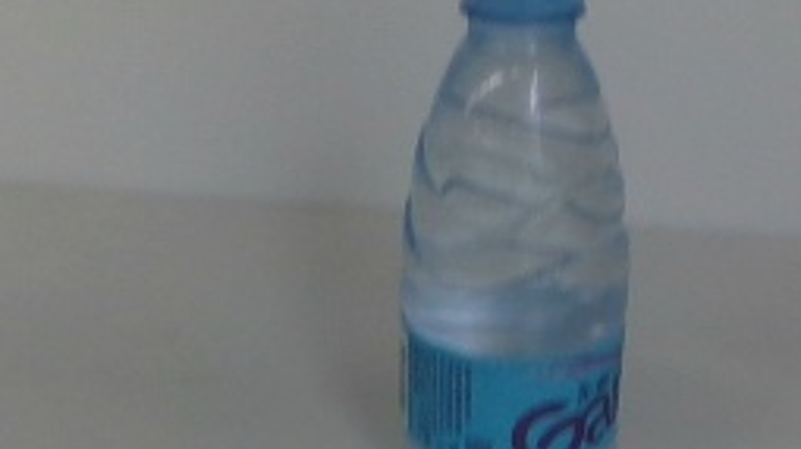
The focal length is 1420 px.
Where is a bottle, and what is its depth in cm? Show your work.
Location: (519, 243)
Endpoints: (403, 233), (626, 233)
Apparent span = 626 - 403 = 223 px
Actual span ≈ 6.2 cm
Distance from the camera = focal length * actual span / apparent span = 1420 * 6.2 / 223 = 39.5 cm
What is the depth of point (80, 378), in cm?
50.3
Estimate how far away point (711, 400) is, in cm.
49.9
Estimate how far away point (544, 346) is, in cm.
39.1
